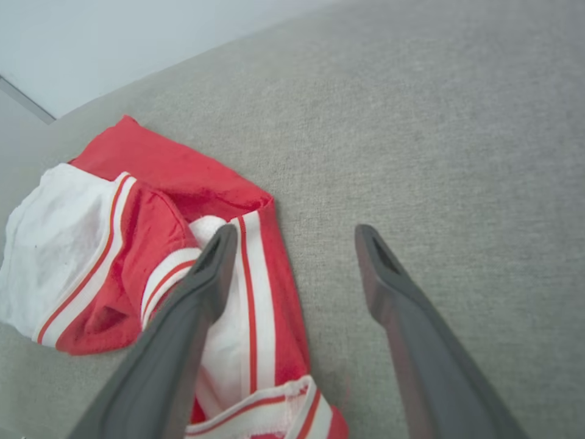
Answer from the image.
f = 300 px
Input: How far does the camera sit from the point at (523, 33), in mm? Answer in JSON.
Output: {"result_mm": 207}
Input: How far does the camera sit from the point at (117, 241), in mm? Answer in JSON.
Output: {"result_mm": 198}
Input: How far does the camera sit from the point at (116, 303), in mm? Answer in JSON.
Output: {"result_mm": 192}
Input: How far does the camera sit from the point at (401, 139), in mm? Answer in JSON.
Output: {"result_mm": 197}
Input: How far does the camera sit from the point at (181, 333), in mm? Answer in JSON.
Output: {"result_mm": 68}
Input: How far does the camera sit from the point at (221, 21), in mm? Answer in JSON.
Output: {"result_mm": 589}
